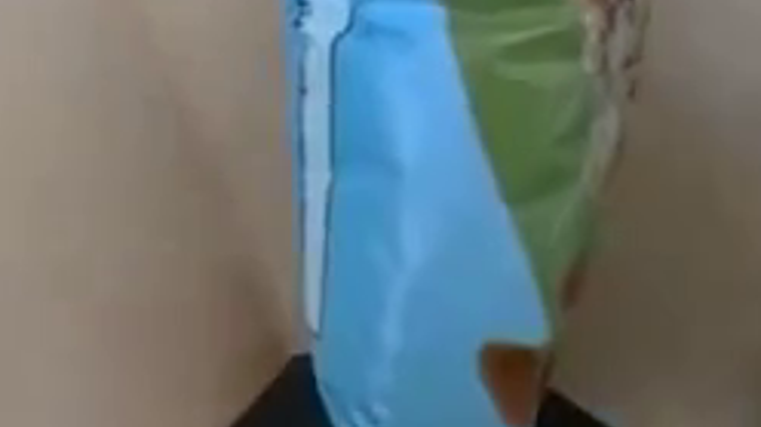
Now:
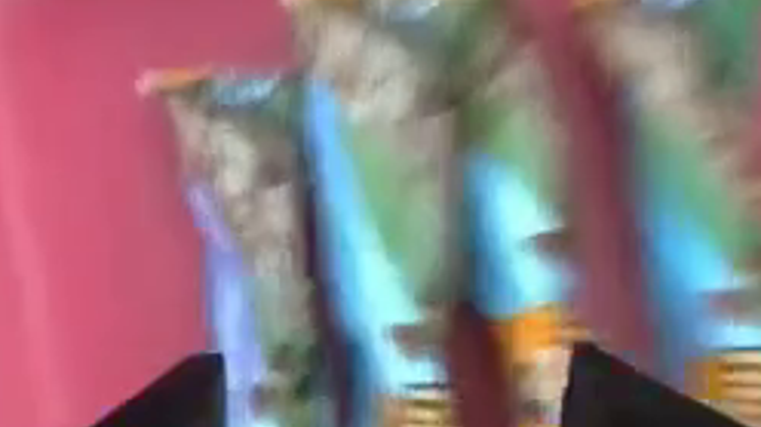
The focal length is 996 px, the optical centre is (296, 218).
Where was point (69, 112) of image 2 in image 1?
out of view
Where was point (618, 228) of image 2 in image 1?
out of view
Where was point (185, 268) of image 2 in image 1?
out of view
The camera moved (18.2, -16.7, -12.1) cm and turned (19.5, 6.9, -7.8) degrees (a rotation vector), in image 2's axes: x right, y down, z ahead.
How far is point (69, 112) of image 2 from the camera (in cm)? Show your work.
In image 1: out of view, so can't triangulate
Estimated depth: about 22.4 cm
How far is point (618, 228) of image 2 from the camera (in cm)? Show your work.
In image 1: out of view, so can't triangulate
Estimated depth: about 20.3 cm
